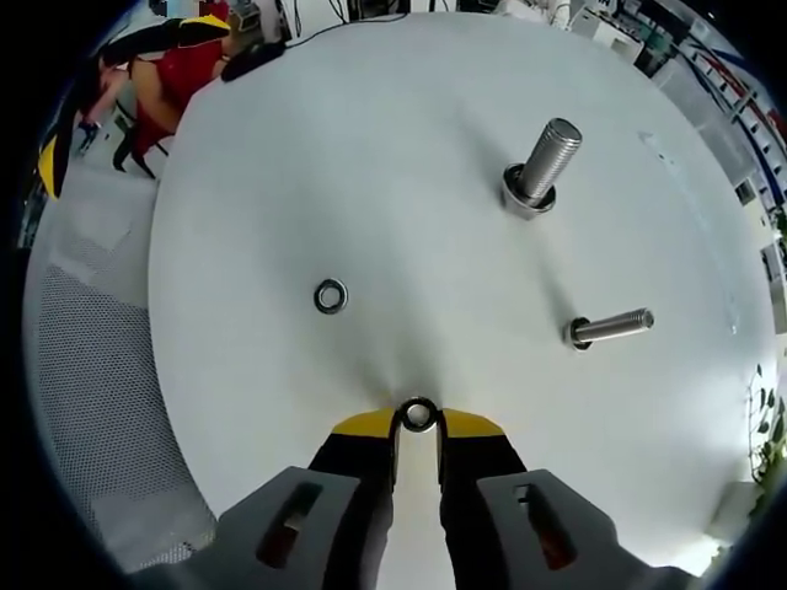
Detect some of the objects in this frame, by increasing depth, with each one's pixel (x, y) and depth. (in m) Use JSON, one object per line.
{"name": "small silver bolt", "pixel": [560, 139], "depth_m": 0.087}
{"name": "large silver bolt", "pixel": [581, 332], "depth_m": 0.121}
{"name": "large silver bolt", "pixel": [529, 192], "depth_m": 0.129}

